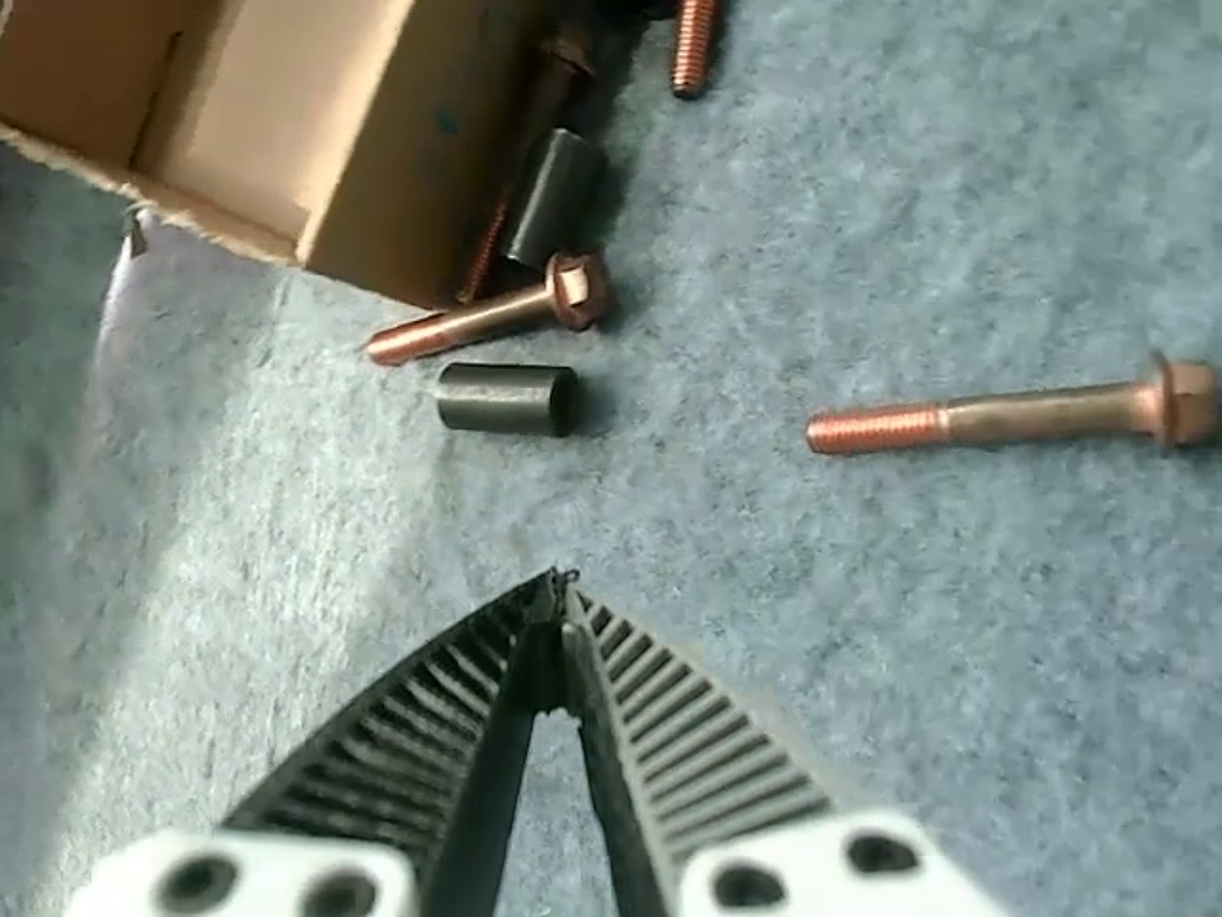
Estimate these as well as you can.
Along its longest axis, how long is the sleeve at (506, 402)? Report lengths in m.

About 0.038 m.

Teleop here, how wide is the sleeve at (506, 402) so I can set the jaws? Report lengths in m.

My estimate is 0.017 m.

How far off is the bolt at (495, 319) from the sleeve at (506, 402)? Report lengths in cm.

The distance is about 2.5 cm.

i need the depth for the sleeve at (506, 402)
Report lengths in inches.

8.4 in, roughly.

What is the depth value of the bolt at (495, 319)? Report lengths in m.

The bolt at (495, 319) sits about 0.224 m away.

